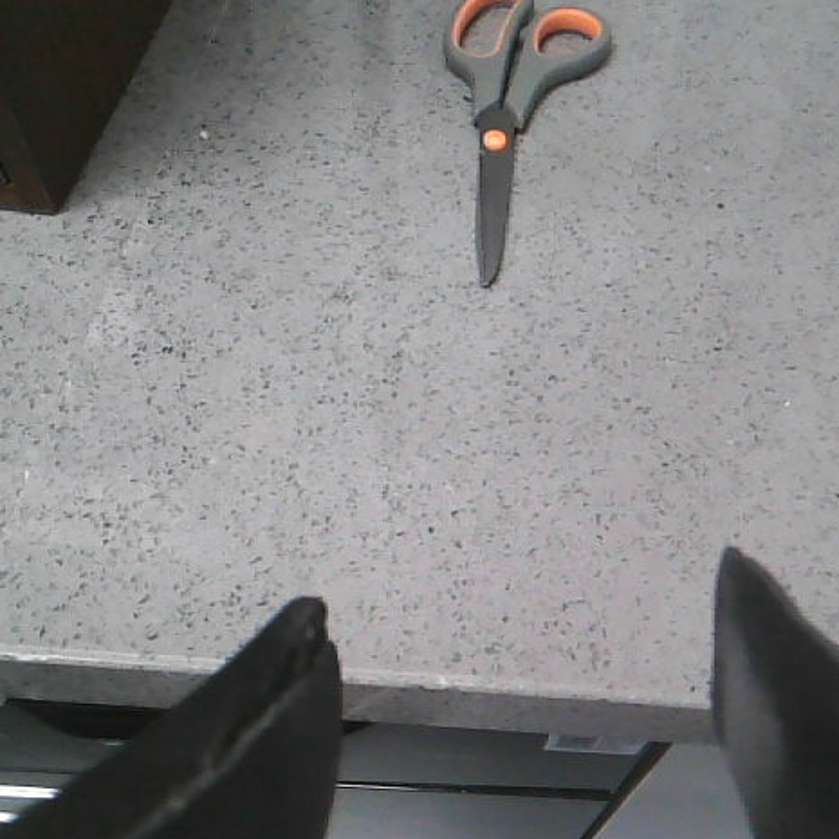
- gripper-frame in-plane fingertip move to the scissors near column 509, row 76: left 1 cm, then up 7 cm
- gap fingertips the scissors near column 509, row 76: 36 cm
